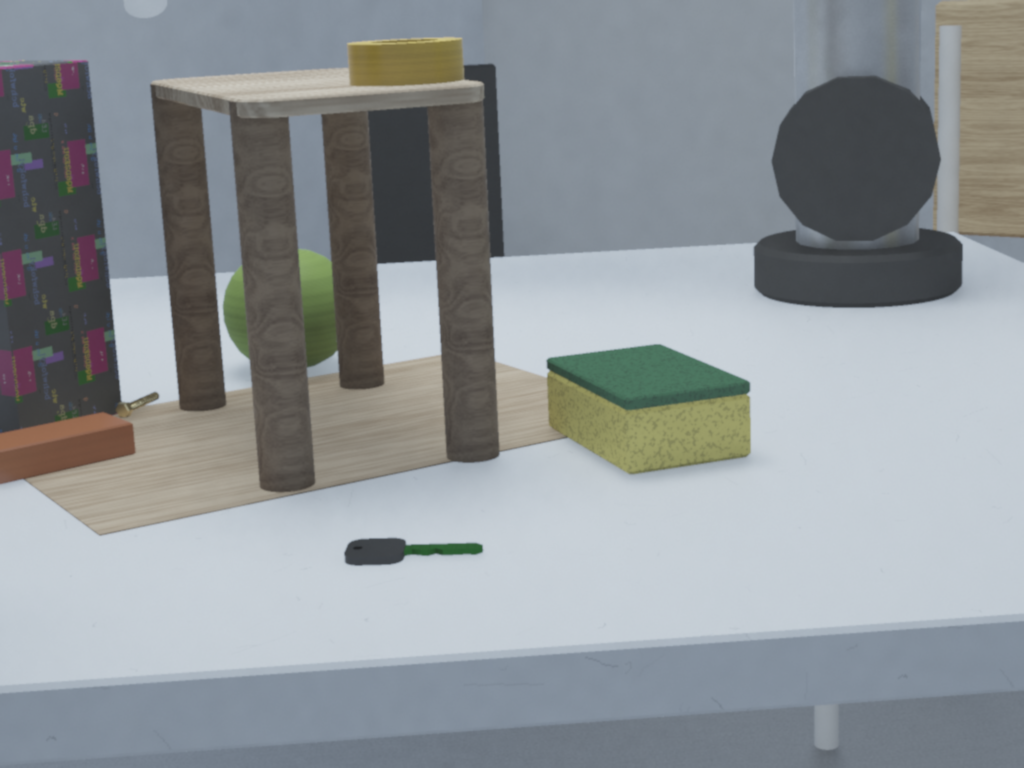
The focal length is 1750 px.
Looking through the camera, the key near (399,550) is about 700 mm away.
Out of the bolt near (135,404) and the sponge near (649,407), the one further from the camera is the bolt.
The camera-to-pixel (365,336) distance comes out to 981 mm.
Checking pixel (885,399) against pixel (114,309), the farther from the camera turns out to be pixel (114,309).
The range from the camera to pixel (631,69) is 4724 mm.
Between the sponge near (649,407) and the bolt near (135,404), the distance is 313 mm.
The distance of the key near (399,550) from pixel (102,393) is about 308 mm.
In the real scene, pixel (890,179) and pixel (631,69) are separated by 3656 mm, point to point.
